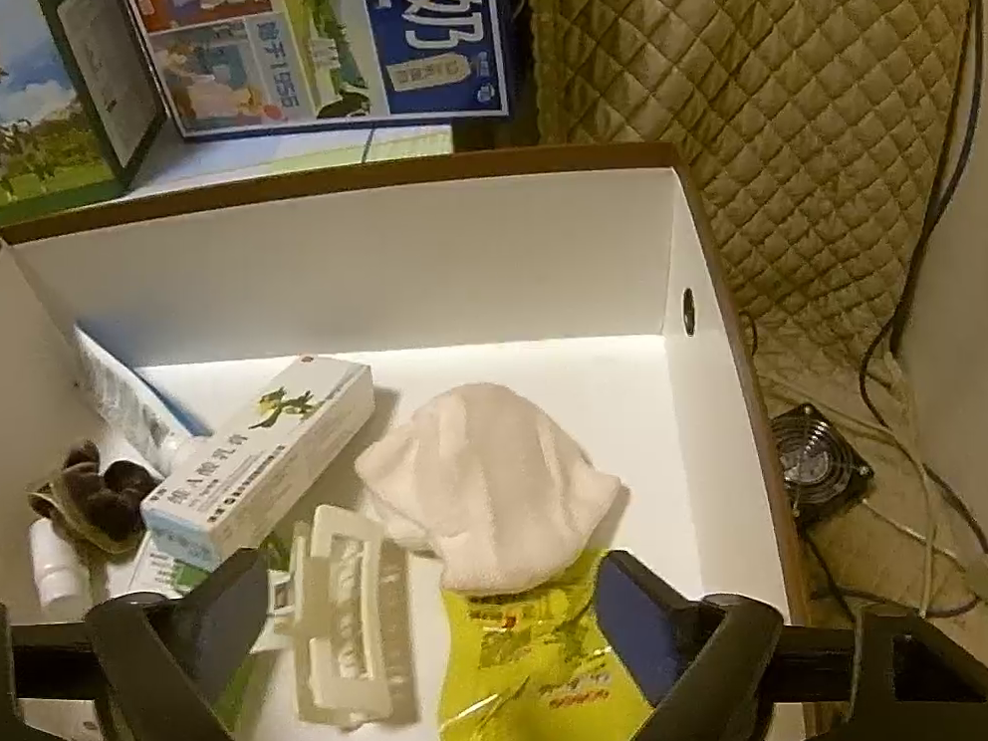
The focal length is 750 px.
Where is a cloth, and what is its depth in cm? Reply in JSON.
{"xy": [494, 484], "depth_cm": 28.4}
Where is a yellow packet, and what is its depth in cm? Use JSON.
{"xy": [534, 683], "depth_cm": 24.6}
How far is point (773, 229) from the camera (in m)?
0.628
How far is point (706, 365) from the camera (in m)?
0.270
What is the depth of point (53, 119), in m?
0.483
